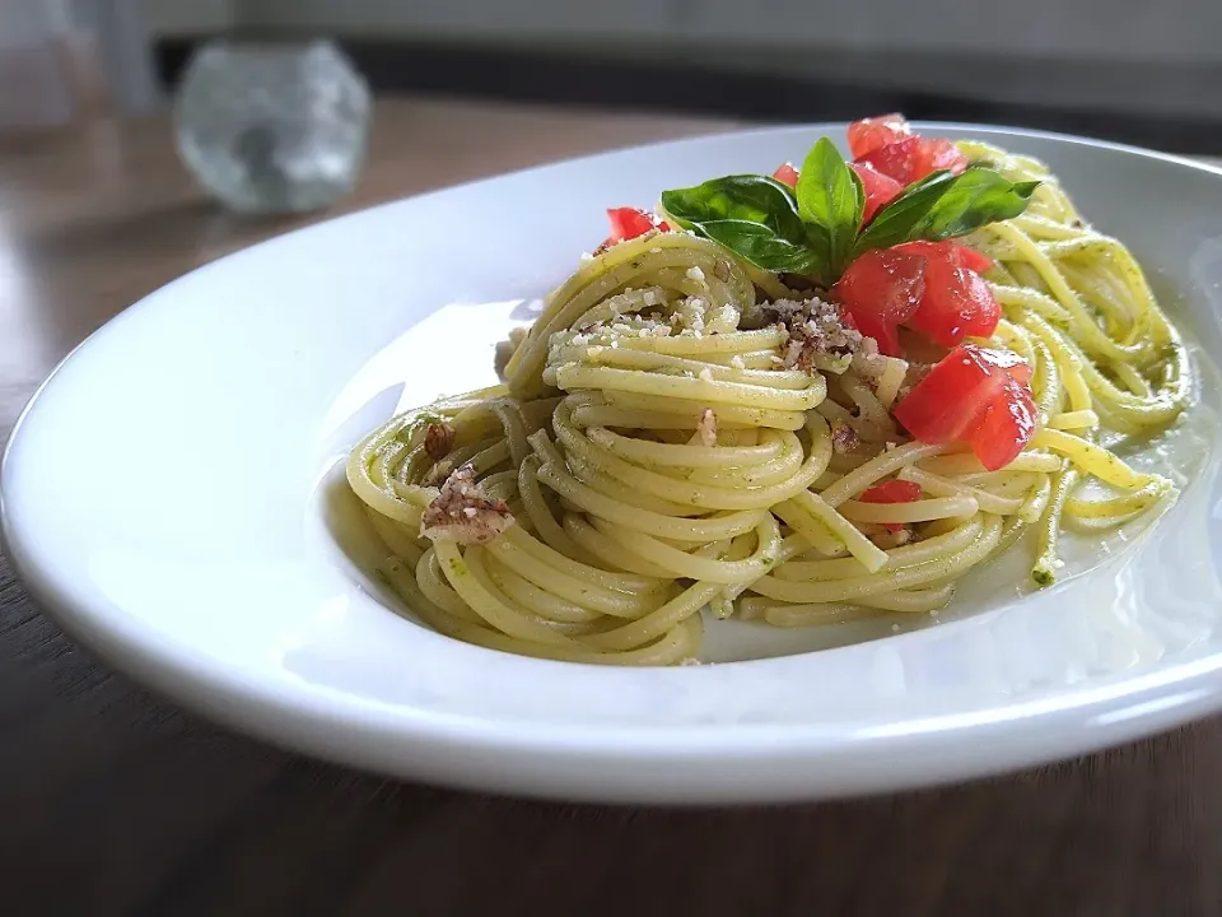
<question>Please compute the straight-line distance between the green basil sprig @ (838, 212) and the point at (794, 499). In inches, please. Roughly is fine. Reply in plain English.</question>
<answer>The vector from the green basil sprig @ (838, 212) to the point at (794, 499) has a length of 2 in.</answer>
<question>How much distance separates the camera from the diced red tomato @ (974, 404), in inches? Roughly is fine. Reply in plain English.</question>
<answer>The depth of the diced red tomato @ (974, 404) is 11 in.</answer>
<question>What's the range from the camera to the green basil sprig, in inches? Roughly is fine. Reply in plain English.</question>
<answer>From where the picture was taken, the green basil sprig is about 11 in away.</answer>
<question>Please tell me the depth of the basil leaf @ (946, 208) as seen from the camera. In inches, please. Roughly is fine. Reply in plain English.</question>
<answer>The basil leaf @ (946, 208) lies at roughly 11 in from the camera.</answer>
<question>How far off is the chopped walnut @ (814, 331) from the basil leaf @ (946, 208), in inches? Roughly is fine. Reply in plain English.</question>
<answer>The straight-line distance between the basil leaf @ (946, 208) and the chopped walnut @ (814, 331) is 1 in.</answer>
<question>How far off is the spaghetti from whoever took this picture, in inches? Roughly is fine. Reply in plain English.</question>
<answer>Measured from the camera, the spaghetti is 11 in away.</answer>
